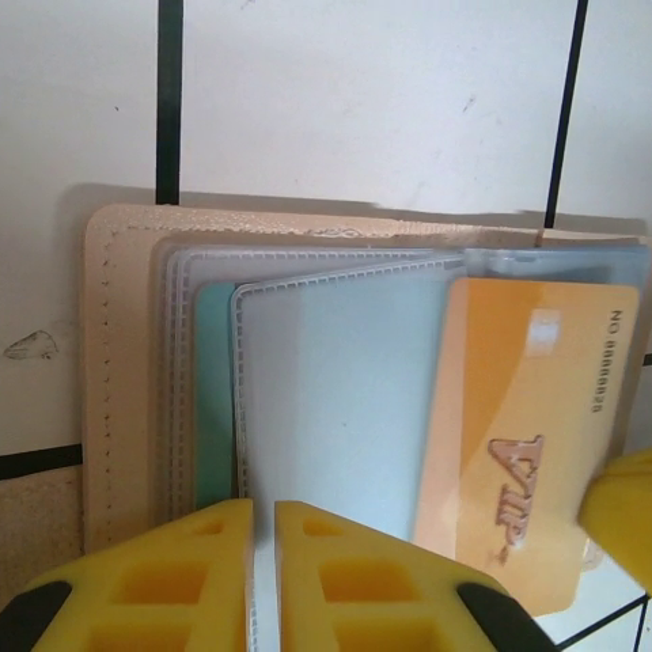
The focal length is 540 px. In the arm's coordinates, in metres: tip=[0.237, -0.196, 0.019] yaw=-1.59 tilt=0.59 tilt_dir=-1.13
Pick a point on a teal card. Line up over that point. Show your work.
Teal card: pixel (213, 408)
Where the gripper would land: (236, 499)
Error right in the picture ≈ -0.008 m
Error up in the picture ≈ 0.022 m
Picture right, in the arm's axes = (cos(yaw), sin(yaw)) = (cos(-1.59), sin(-1.59)) = (-0.019, -1.000)
Picture up, in the arm's axes = (-sin(yaw), cos(yaw)) = (1.000, -0.019)
Move = error right × picture right + error up × picture up = -0.008 × (-0.019, -1.000) + 0.022 × (1.000, -0.019) = (0.022, 0.008) m
New position = tip + move = (0.237, -0.196) + (0.022, 0.008) = (0.259, -0.188) m
Distance to move = √(0.022² + 0.008²) = 0.023 m
Lined up to begin with (within 0.02 m)? 0.023 ≥ 0.02, so no
